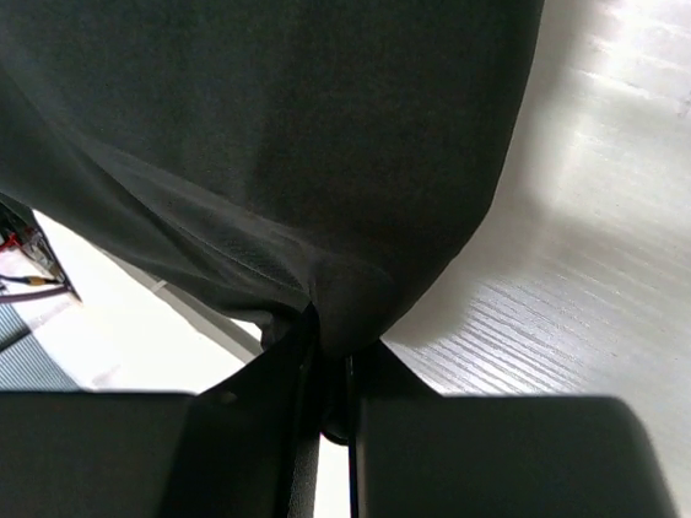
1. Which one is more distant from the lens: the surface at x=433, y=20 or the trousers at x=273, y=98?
the trousers at x=273, y=98
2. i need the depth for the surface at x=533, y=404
about 3.3 centimeters
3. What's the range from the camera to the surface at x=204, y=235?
about 15.0 centimeters
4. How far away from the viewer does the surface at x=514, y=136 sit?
about 8.9 centimeters
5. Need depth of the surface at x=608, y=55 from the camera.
about 7.2 centimeters
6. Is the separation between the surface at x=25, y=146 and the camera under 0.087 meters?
no
